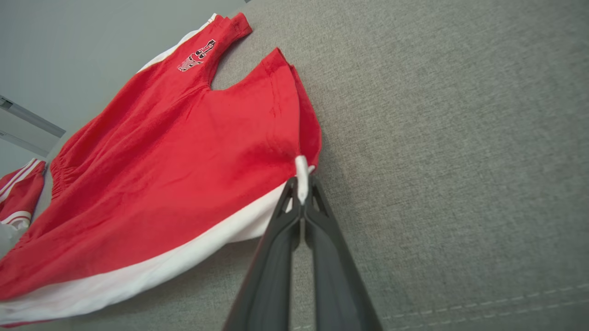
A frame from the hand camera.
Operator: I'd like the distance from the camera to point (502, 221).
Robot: Seen from the camera, point (502, 221) lies at a depth of 4 in.
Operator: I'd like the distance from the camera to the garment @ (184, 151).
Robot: Seen from the camera, the garment @ (184, 151) lies at a depth of 8 in.
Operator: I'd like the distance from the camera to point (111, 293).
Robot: Seen from the camera, point (111, 293) lies at a depth of 6 in.
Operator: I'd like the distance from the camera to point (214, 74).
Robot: Seen from the camera, point (214, 74) lies at a depth of 9 in.
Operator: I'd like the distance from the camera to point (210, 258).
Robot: Seen from the camera, point (210, 258) lies at a depth of 6 in.
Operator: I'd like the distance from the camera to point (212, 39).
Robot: Seen from the camera, point (212, 39) lies at a depth of 10 in.
